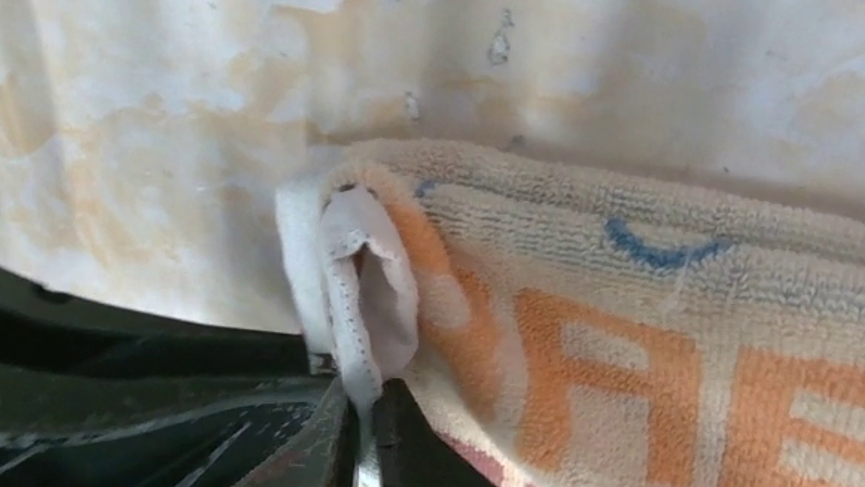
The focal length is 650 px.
Please report the distance between the fingertips and the towel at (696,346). (in centimeters) Say it as you would aloud. seven centimetres
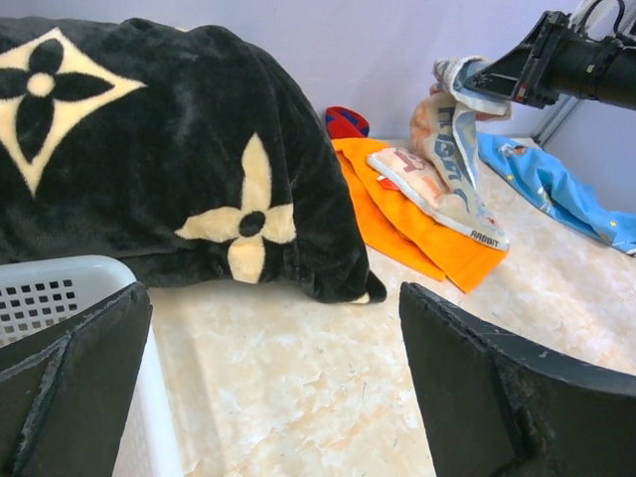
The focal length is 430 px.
Please report the distance between the fingertips and the large black plush blanket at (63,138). (in centimeters) Say it as you would aloud. twenty-six centimetres
